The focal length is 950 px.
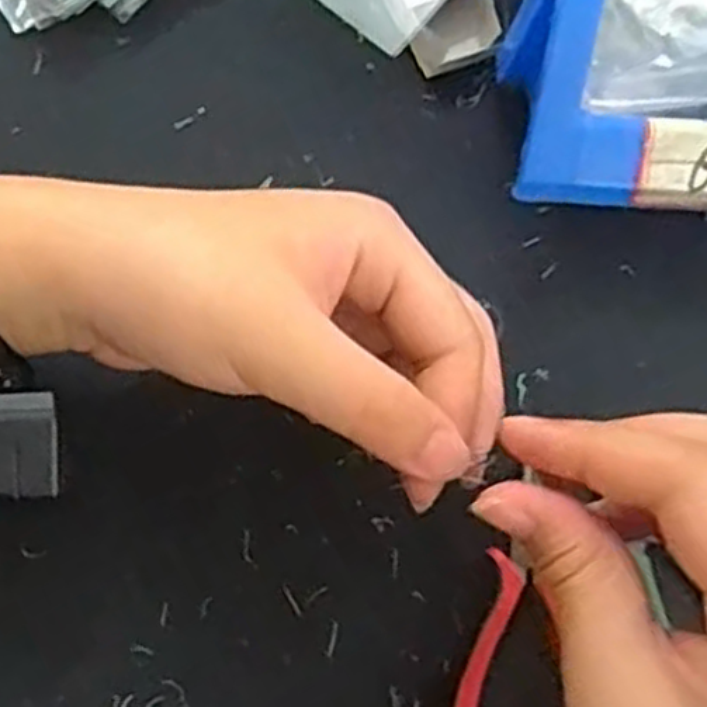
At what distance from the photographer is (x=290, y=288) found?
0.779ft

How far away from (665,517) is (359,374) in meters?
0.074

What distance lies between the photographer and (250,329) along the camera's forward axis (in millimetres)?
233

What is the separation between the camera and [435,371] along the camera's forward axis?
0.858ft

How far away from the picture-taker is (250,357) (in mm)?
235

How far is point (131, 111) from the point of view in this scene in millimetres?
346

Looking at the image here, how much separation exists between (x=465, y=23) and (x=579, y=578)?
0.218 m

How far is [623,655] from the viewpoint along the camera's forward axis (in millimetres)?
228

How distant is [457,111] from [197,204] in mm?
150

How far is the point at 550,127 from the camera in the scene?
317mm

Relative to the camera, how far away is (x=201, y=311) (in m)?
0.232

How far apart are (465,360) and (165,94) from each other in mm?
164

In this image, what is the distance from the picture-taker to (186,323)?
23.3cm

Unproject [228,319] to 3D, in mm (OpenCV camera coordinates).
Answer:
(-32, -8, 232)

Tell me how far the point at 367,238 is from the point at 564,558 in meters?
0.094

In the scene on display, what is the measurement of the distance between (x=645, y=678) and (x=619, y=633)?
0.037ft

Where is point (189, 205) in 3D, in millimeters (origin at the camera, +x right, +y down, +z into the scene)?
(-45, -39, 249)

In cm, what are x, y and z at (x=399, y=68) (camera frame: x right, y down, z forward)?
(1.5, -10.6, 36.3)
